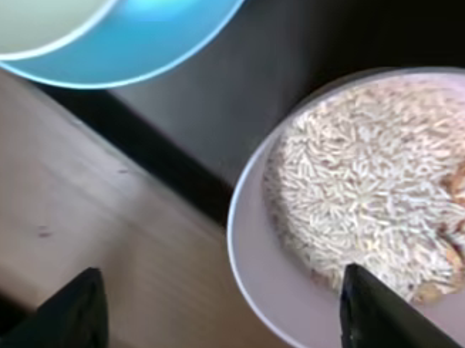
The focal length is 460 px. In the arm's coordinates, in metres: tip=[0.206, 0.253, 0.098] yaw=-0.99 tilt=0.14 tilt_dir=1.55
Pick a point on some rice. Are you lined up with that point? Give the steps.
Rice: at (387, 181)
Spot straight below the gripper: (246, 133)
Offset right in the image: about 0.059 m
Offset up in the image: about -0.017 m
Image right, in the arm's axes = (cos(yaw), sin(yaw)) = (cos(-0.99), sin(-0.99)) = (0.549, -0.836)
Image up, in the arm's axes = (-sin(yaw), cos(yaw)) = (0.836, 0.549)
Move = offset right * image right + offset up * image up = 0.059 * (0.549, -0.836) + (-0.017) * (0.836, 0.549) = (0.018, -0.059) m
Goal = tip + move = (0.206, 0.253) + (0.018, -0.059) = (0.224, 0.194) m
Distance to move = sqrt(0.018^2 + (-0.059)^2) = 0.062 m
Lined up (within 0.02 m)? 0.062 >= 0.02, so no
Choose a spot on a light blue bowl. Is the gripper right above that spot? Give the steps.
Light blue bowl: at (172, 14)
Spot straight below the gripper: (246, 133)
Offset right in the image: about -0.026 m
Offset up in the image: about 0.050 m
Image right, in the arm's axes = (cos(yaw), sin(yaw)) = (cos(-0.99), sin(-0.99)) = (0.549, -0.836)
Image up, in the arm's axes = (-sin(yaw), cos(yaw)) = (0.836, 0.549)
Move = offset right * image right + offset up * image up = -0.026 * (0.549, -0.836) + 0.050 * (0.836, 0.549) = (0.028, 0.049) m
Goal = tip + move = (0.206, 0.253) + (0.028, 0.049) = (0.234, 0.302) m
Distance to move = sqrt(0.028^2 + 0.049^2) = 0.056 m
Lined up (within 0.02 m)? 0.056 >= 0.02, so no
